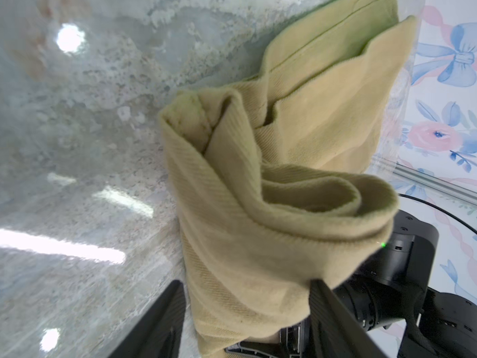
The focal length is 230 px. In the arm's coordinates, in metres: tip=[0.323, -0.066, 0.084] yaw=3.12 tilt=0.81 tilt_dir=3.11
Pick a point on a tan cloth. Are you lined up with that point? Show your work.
Tan cloth: at (307, 106)
Spot straight below the gripper: (164, 210)
Error right in the picture ≈ 0.115 m
Error up in the picture ≈ 0.041 m
Picture right, in the arm's axes = (cos(yaw), sin(yaw)) = (cos(3.12), sin(3.12)) = (-1.000, 0.022)
Picture up, in the arm's axes = (-sin(yaw), cos(yaw)) = (-0.022, -1.000)
Move = error right × picture right + error up × picture up = 0.115 × (-1.000, 0.022) + 0.041 × (-0.022, -1.000) = (-0.116, -0.038) m
Target = tip + move = (0.323, -0.066) + (-0.116, -0.038) = (0.207, -0.104) m
Distance to move = √((-0.116)² + (-0.038)²) = 0.122 m
Lined up (within 0.02 m)? 0.122 ≥ 0.02, so no
